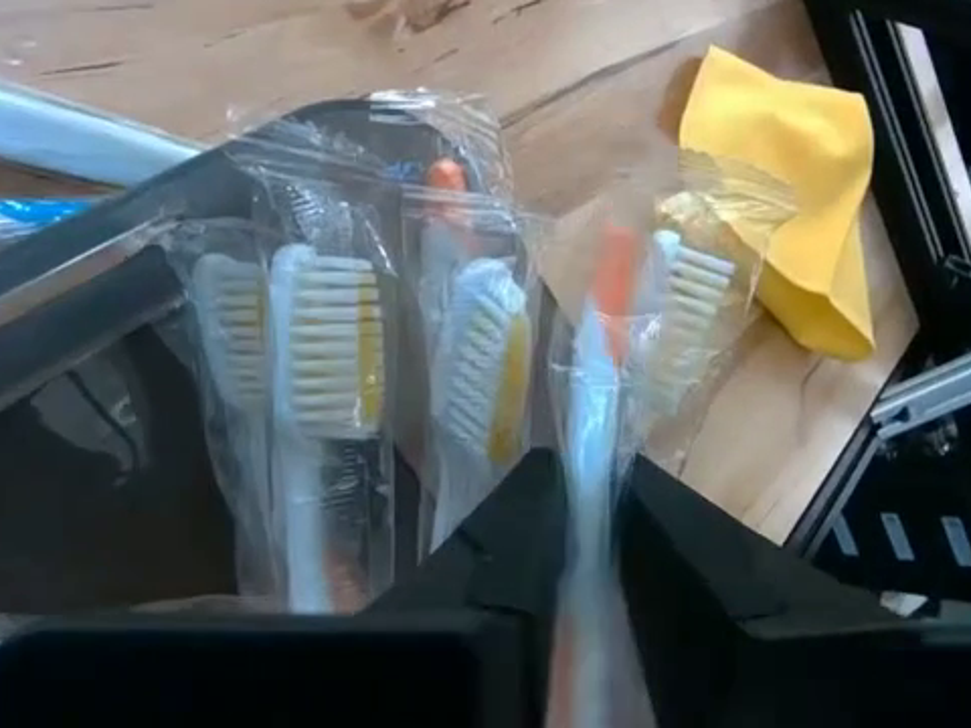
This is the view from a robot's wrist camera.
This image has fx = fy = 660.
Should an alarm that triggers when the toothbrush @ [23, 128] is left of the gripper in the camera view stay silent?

No

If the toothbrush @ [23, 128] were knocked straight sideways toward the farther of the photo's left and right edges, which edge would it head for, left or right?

Right

